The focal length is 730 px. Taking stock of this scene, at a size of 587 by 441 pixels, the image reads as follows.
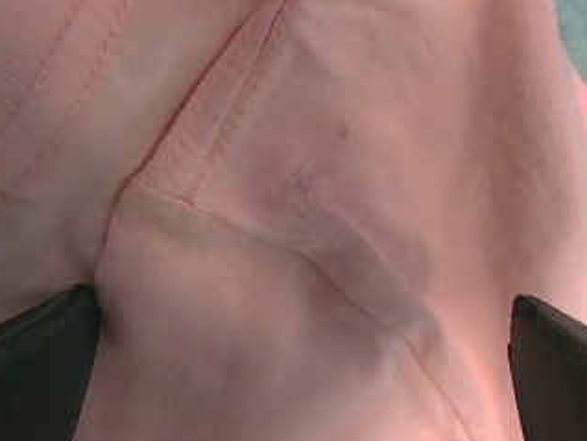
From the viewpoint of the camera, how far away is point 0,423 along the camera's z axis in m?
0.11

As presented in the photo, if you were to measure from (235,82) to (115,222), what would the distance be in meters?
0.04

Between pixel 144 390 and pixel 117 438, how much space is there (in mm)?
14

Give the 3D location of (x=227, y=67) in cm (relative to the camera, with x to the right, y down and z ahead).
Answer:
(-1.3, -3.0, 14.1)

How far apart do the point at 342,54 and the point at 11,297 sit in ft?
0.27

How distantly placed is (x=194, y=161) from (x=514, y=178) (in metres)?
0.07

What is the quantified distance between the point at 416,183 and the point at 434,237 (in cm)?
1.6

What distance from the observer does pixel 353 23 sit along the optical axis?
144 mm

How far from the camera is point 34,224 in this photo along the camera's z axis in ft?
0.46

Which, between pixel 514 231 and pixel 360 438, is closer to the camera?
pixel 514 231

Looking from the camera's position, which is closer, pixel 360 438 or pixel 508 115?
pixel 508 115

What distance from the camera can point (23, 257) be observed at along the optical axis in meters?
0.14

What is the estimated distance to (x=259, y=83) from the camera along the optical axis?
0.14 m

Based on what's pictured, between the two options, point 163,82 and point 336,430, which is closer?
point 163,82

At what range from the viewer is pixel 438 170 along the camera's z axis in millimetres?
168

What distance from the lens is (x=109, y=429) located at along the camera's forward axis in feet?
0.54

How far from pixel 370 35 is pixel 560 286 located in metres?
0.08

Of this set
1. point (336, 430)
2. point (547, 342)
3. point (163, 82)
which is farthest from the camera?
point (336, 430)

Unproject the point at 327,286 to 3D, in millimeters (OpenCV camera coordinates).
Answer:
(8, 16, 174)

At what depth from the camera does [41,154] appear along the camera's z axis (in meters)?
0.14

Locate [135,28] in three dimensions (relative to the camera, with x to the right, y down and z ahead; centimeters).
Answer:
(-2.9, -3.6, 13.5)

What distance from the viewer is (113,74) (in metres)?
0.14

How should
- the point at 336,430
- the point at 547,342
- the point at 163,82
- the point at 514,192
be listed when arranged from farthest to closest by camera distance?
the point at 336,430 > the point at 514,192 > the point at 163,82 > the point at 547,342
